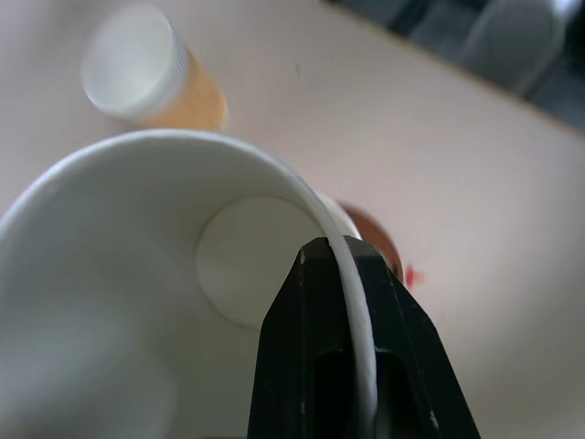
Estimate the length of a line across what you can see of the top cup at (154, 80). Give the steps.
Actual size ~ 6.6 cm
Endpoints: (110, 114), (190, 54)
Apparent size = sqrt((190 - 110)**2 + (114 - 54)**2) = 100 px
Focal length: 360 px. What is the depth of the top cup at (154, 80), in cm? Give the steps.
Distance = focal length * actual size / apparent size = 360 * 6.6 / 100 = 23.8 cm
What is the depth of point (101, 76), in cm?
23.7
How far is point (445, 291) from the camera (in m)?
0.228
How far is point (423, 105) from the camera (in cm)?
25.7
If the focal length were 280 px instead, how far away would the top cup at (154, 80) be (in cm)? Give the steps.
Distance = focal length * actual size / apparent size = 280 * 6.6 / 100 = 18.5 cm
